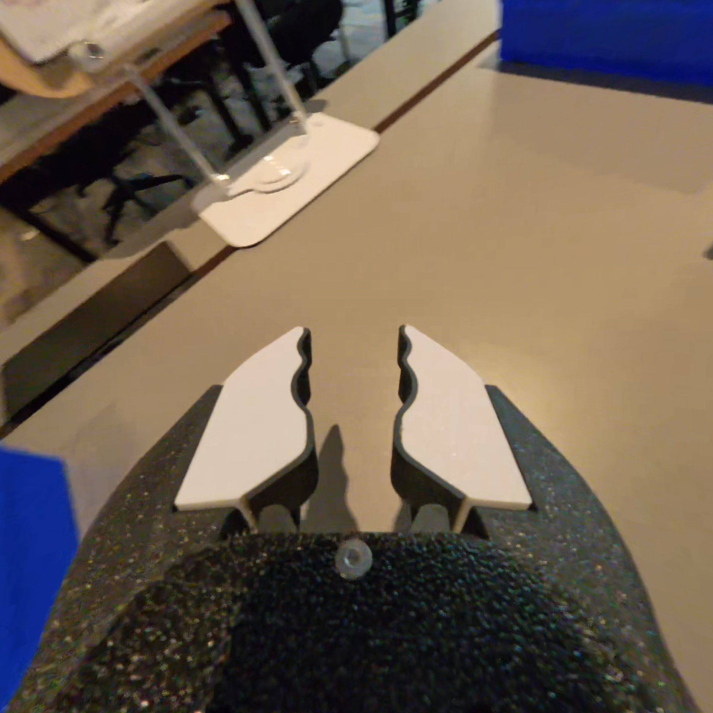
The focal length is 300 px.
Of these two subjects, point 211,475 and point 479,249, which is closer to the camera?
point 211,475

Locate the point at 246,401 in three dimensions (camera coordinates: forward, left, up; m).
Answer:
(0.087, 0.032, -0.013)

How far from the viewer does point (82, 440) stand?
0.282m

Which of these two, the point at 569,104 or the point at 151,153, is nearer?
the point at 569,104

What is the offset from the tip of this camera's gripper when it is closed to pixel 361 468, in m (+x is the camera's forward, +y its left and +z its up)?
(0.065, -0.004, -0.088)

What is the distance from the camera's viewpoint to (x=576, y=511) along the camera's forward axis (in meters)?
0.061

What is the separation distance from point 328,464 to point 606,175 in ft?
1.123

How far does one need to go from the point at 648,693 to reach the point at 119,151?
2.223 metres

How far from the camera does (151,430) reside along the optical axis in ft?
0.878

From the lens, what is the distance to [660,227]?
9.07 inches

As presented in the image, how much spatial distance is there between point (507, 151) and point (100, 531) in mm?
405

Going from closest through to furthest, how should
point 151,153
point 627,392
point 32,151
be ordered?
point 627,392 < point 32,151 < point 151,153

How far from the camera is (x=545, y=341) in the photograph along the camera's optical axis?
0.215 m

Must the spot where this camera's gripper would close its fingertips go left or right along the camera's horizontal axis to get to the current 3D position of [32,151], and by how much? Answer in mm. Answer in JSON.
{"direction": "left", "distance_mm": 1098}

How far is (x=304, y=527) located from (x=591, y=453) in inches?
7.32

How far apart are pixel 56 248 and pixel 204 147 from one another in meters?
1.289

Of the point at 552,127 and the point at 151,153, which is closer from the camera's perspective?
the point at 552,127

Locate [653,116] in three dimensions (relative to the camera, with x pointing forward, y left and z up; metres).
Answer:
(0.280, -0.278, 0.224)

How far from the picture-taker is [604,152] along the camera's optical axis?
0.904ft

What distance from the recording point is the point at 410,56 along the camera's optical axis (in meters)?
0.444

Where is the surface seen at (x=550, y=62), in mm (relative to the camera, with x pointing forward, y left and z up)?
(347, -224, 340)

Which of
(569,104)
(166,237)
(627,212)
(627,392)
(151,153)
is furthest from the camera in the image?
(151,153)

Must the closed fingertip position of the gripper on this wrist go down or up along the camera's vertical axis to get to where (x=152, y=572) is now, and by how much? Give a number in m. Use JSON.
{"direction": "down", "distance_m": 0.047}

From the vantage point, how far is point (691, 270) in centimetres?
21.1

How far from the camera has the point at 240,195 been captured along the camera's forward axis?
389 millimetres

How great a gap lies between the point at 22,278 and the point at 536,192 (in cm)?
310.2

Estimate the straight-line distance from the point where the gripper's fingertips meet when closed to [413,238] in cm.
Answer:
18.7
